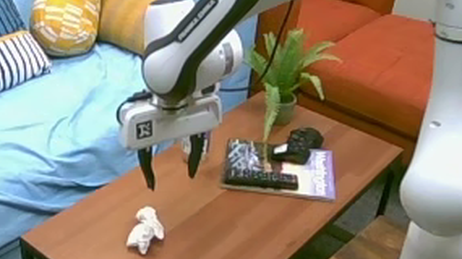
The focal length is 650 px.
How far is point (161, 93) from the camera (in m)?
0.976
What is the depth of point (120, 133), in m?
1.138
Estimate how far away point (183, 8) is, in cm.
104.4
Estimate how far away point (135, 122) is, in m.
1.119
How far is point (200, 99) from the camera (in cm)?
115.2
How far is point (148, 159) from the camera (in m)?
1.174
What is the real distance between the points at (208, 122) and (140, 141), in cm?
14.1
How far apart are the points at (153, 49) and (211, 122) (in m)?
0.272
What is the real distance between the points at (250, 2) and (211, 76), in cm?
17.1
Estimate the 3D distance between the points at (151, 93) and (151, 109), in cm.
13.6
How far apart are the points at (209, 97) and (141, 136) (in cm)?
14.3
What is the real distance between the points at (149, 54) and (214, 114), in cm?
26.3
